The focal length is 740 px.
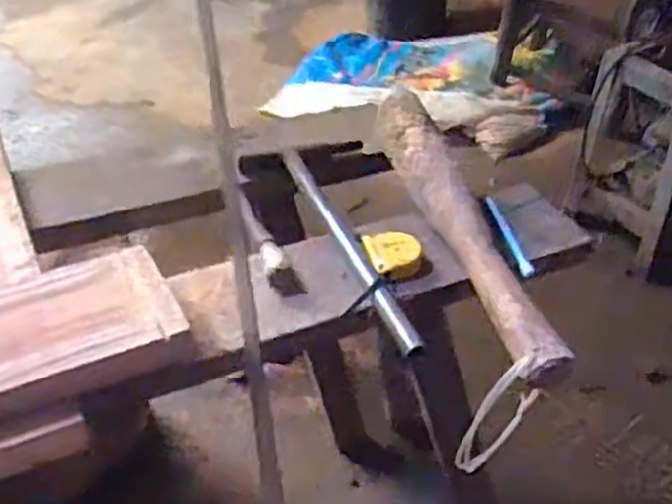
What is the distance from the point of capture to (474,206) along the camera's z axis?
784 millimetres

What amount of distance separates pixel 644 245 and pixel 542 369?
961 mm

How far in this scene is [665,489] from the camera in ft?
3.779

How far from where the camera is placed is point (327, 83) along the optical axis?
218.6 centimetres

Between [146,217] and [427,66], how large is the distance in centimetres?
145.6

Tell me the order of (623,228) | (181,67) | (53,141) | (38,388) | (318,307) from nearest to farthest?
(38,388) < (318,307) < (623,228) < (53,141) < (181,67)

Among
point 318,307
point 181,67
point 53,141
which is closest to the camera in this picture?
point 318,307

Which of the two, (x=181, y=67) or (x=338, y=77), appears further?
(x=181, y=67)

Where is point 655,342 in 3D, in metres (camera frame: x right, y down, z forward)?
(0.641, 0.181, 1.481)

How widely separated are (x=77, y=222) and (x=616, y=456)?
93.8 cm

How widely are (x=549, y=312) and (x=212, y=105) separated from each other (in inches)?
54.31

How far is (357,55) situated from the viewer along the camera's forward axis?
7.386 feet

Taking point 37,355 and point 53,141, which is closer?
point 37,355

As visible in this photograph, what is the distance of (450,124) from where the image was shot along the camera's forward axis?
1.863m

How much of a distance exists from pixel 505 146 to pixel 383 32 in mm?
819

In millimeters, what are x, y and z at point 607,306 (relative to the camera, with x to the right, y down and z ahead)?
(578, 117, 1577)

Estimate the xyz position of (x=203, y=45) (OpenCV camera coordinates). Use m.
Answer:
(-0.459, -0.712, 2.586)

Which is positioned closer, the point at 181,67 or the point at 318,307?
the point at 318,307

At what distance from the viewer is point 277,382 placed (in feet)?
4.228

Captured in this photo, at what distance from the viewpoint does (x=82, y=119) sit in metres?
2.166

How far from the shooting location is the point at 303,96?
2.154m

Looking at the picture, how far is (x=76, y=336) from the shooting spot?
0.627 metres

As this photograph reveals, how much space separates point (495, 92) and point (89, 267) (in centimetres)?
151.9
